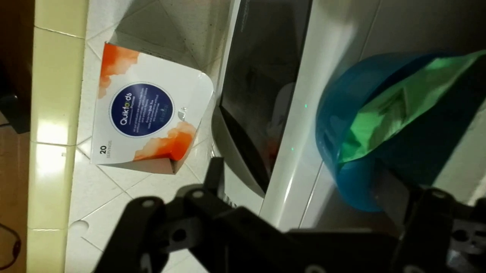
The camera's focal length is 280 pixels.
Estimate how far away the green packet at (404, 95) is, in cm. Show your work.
Real size ≈ 2.3 cm
Edge pixels: (396, 83), (419, 115)
Size in pixels = sqrt((419 - 396)^2 + (115 - 83)^2) = 39 px
Distance = focal length * real size / size in pixels = 280 * 2.3 / 39 = 16.5 cm
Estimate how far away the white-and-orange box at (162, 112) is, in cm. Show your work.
Real size ≈ 10.9 cm
Edge pixels: (96, 102), (201, 119)
Size in pixels = sqrt((201 - 96)^2 + (119 - 102)^2) = 106 px
Distance = focal length * real size / size in pixels = 280 * 10.9 / 106 = 28.8 cm
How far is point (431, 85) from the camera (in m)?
0.155
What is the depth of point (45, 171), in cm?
41.1
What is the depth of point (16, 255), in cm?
141.6
